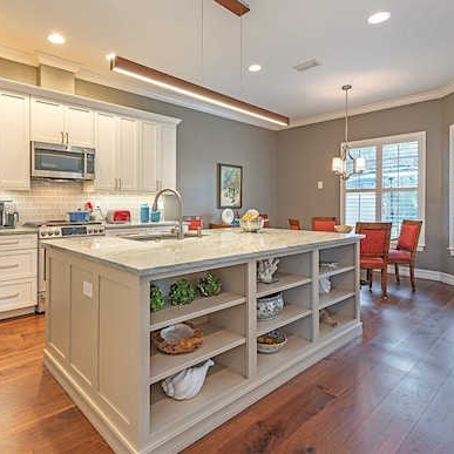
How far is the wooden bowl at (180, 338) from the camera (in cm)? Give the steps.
Edges: (152, 345), (203, 333)
Actual span ≈ 29.8 cm
Apparent span = √((203 - 152)² + (345 - 333)²) = 52 px
Focal length ≈ 320 px
Distance = focal length · actual span / apparent span = 320 · 29.8 / 52 = 183.4 cm
